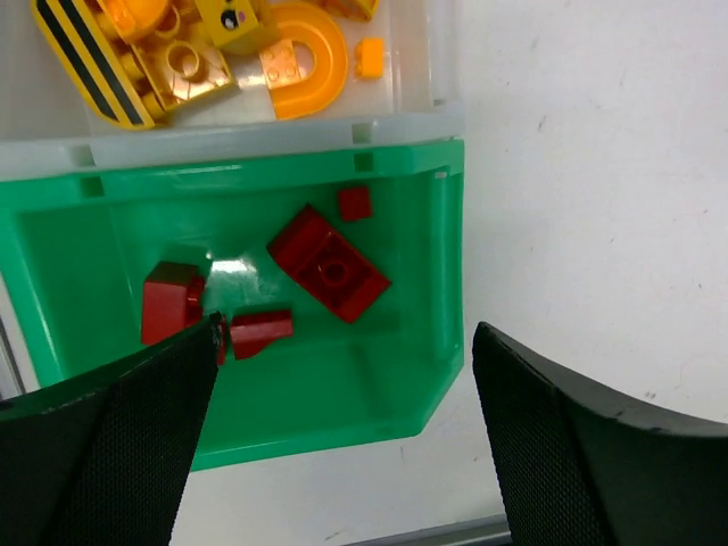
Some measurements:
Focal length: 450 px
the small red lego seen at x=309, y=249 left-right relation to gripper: left
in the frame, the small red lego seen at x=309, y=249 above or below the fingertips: above
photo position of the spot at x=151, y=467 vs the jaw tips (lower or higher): lower
